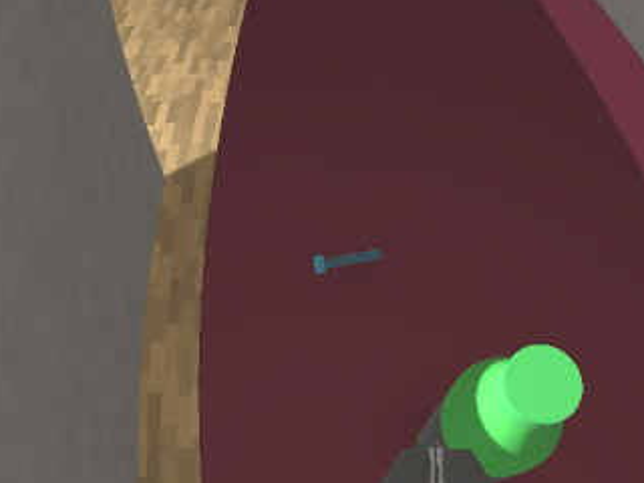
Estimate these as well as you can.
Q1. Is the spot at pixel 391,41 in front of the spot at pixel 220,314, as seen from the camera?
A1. no

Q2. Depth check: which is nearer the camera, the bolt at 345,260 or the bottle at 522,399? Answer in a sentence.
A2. Between the bolt at 345,260 and the bottle at 522,399, the lens is nearest to the bottle.

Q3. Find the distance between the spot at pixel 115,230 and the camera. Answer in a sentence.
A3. The estimated depth of the spot at pixel 115,230 from the camera is 38.9 inches.

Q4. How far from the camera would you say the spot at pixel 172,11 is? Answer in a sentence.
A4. The estimated depth of the spot at pixel 172,11 from the camera is 73.5 inches.

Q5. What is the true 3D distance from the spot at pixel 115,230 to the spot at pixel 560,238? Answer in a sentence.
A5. The estimated distance from the spot at pixel 560,238 to the spot at pixel 115,230 is 35.1 inches.

